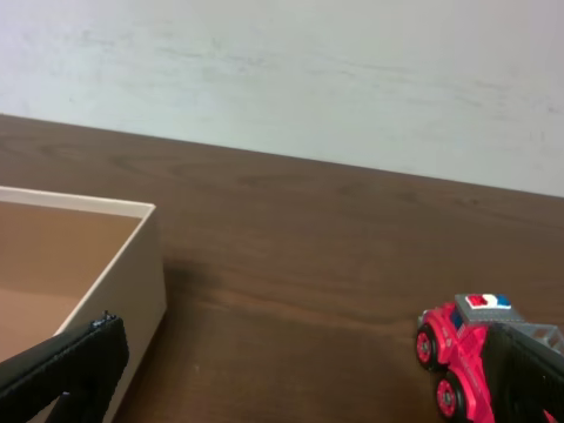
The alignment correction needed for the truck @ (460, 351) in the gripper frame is 10.5 centimeters right and 12.0 centimeters down.
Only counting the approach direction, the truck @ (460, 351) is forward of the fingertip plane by 12.0 centimeters.
